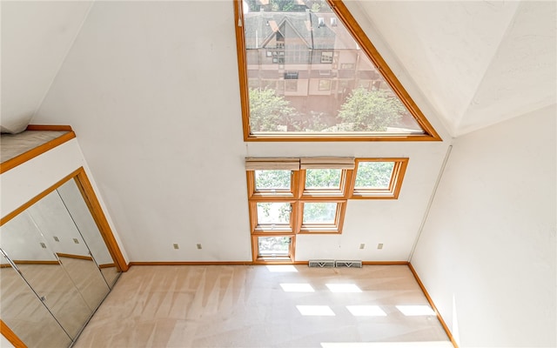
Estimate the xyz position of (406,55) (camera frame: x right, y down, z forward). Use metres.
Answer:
(1.16, -1.08, 2.33)

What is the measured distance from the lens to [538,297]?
200cm

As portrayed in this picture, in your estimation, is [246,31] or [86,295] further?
[86,295]

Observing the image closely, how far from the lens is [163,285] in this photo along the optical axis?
3.78m

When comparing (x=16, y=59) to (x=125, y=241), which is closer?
(x=16, y=59)

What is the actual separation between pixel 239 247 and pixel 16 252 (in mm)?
2447

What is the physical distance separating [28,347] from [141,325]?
1.05 metres

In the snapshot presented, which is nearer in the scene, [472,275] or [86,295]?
[472,275]

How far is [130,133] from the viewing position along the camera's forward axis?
2.98 m

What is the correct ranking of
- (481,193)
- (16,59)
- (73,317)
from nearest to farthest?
(16,59), (481,193), (73,317)

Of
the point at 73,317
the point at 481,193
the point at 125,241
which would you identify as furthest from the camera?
the point at 125,241

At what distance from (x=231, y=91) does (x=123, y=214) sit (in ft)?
7.88

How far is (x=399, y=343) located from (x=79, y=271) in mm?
3976

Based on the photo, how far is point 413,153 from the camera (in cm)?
314

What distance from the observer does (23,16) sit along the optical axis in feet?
6.11

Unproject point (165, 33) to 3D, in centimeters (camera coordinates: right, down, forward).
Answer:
(-104, -129, 236)

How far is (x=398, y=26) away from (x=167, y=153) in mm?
2712

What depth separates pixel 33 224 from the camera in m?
2.57

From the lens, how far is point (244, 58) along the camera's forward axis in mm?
2527

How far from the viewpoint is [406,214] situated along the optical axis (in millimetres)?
3631

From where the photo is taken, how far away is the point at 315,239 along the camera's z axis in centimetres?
388

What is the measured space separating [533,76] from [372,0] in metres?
1.24

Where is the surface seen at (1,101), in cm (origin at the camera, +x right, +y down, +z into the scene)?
(-248, -65, 230)
